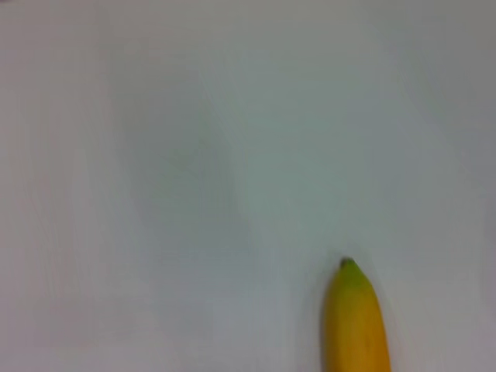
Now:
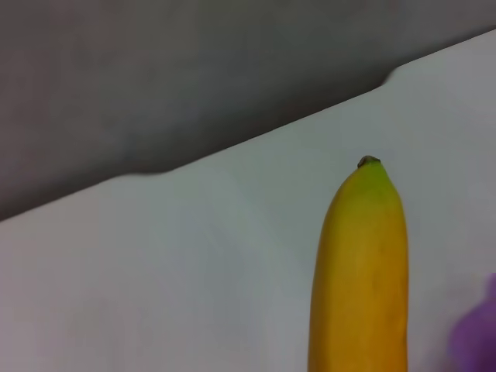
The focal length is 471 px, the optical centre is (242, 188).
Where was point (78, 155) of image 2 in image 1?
out of view
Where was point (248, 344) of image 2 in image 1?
[341, 174]
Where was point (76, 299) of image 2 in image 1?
[156, 92]
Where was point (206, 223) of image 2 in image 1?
[306, 37]
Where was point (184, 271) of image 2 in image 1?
[276, 86]
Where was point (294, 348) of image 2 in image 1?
[391, 187]
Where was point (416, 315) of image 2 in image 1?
out of view
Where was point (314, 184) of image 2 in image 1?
[440, 15]
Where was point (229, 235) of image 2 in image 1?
[331, 55]
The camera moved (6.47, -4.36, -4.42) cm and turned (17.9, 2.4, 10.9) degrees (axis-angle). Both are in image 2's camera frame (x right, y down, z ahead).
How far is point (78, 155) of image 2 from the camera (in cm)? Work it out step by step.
Same point in image 1: out of view, so can't triangulate
Estimated depth: about 57.1 cm
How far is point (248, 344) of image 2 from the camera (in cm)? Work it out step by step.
Same point in image 1: (341, 174)
Lens distortion: small
With the camera's turn undone = (341, 174) rotated by (-17.9, -2.4, -10.9) degrees = (333, 306)
Disparity in x = 333 - 248 = 85 px
Pixels from centre = 333 - 242 = 91 px
Depth = (focal length * move right - pixels from centre * move ahead) / disparity = (471 * 6.47 - 91 * (-4.42)) / 85 = (3047.37 - (-402.22)) / 85 = 3449.59 / 85 = 40.6 cm
